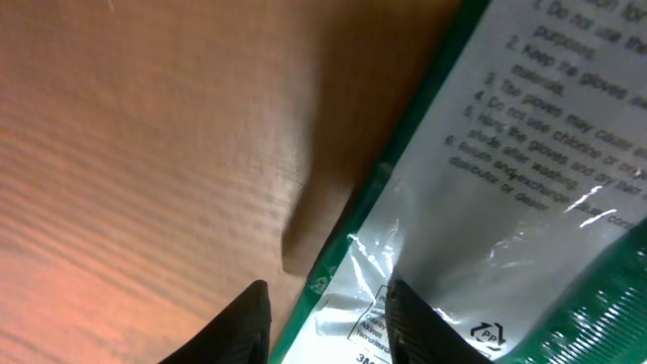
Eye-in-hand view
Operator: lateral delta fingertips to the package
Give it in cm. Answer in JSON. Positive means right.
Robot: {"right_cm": 4.4}
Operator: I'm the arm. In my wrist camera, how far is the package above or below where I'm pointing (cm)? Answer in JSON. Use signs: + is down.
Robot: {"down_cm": -3.3}
